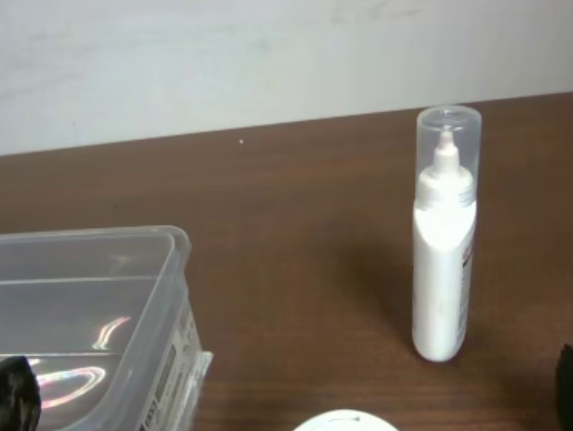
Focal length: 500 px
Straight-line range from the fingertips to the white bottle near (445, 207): 0.176 metres.
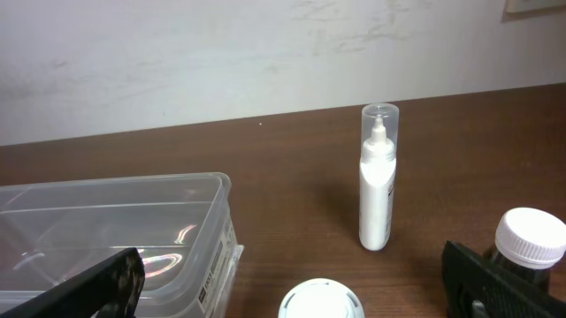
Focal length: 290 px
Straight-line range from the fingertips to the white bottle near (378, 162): 0.176 metres.
